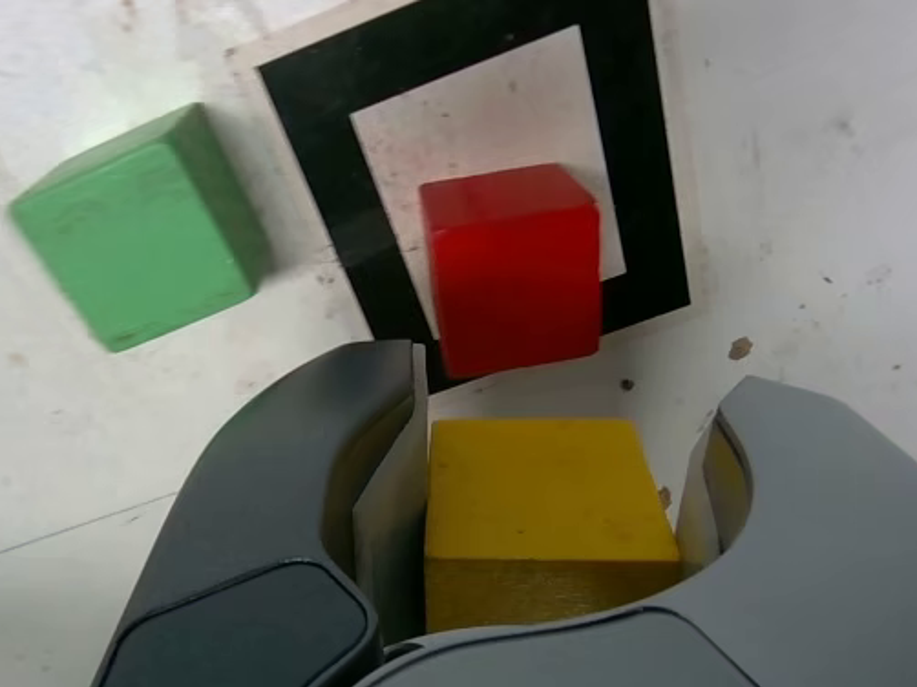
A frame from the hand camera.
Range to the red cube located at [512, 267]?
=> The red cube located at [512, 267] sits about 0.171 m away.
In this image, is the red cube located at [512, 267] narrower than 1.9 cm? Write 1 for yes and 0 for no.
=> 0
